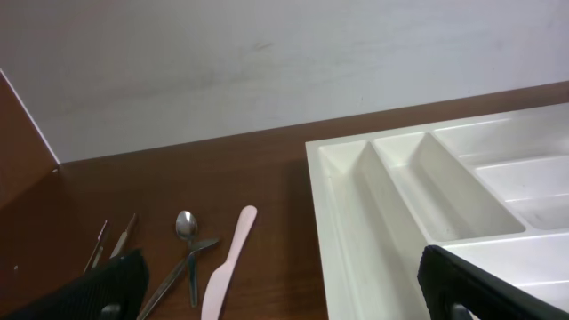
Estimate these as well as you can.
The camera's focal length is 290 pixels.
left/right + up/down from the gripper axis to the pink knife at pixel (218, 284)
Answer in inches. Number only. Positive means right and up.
-2.8, -6.9
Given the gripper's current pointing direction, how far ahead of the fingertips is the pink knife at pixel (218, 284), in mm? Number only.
143
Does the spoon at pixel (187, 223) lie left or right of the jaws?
left
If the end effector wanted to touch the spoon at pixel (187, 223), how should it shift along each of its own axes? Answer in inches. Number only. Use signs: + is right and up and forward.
-5.0, -6.4, 8.8
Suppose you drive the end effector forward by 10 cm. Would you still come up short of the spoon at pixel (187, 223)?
yes
